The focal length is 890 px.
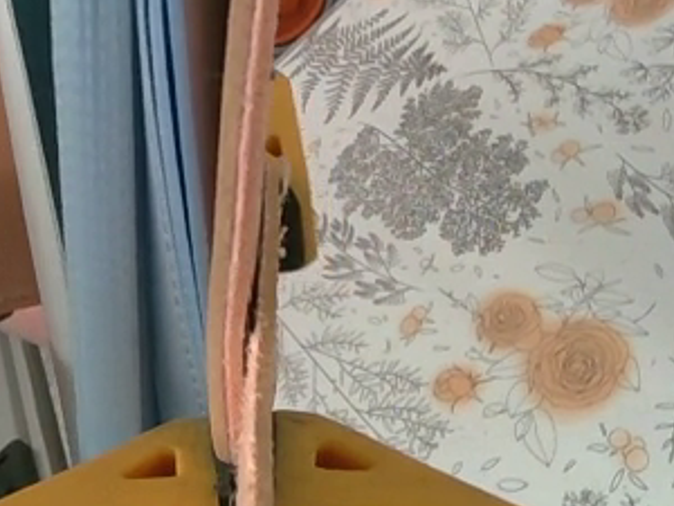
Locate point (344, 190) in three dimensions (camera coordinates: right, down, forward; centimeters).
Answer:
(0.4, -3.9, 54.5)

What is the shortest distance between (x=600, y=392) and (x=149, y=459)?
32.8 centimetres

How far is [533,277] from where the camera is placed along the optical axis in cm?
43.3

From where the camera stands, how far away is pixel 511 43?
1.757 feet

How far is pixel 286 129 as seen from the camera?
159mm

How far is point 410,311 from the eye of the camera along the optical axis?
46.3cm

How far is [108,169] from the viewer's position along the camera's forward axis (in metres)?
0.089

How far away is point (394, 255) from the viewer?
491 millimetres

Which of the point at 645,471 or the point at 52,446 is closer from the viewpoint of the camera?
the point at 645,471

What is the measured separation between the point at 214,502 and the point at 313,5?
2.358ft

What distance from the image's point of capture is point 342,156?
1.852 ft

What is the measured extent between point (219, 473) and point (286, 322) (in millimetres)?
429

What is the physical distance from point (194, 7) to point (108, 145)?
0.017 metres

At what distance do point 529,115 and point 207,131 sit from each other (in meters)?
0.429

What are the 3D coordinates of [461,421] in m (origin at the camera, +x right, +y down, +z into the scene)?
(0.054, 0.073, 0.412)

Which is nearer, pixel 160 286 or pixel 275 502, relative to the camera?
pixel 275 502

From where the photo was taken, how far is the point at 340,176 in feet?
1.820

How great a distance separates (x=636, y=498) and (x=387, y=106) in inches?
11.54

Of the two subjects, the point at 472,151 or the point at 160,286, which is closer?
the point at 160,286

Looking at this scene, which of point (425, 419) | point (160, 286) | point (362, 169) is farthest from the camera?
point (362, 169)

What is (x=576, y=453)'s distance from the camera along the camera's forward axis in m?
0.375

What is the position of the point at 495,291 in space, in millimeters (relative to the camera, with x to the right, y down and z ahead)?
(75, 17, 441)

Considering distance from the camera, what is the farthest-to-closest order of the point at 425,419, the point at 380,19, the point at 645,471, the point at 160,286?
the point at 380,19 > the point at 425,419 > the point at 645,471 > the point at 160,286
